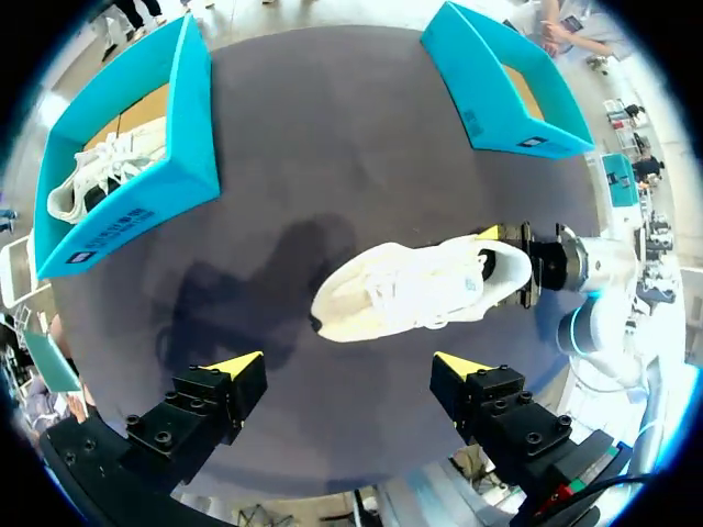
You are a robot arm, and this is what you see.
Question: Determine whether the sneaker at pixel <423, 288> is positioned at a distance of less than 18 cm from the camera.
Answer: Nope.

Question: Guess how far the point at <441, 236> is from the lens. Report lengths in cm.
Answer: 32.8 cm.

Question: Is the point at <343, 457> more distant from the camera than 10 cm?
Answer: Yep.

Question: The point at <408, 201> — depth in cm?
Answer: 31.4 cm.

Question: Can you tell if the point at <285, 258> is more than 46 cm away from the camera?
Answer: Nope.

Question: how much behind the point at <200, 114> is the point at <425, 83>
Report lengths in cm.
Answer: 10.2 cm.

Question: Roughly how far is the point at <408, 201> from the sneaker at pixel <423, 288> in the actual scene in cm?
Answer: 13.9 cm.

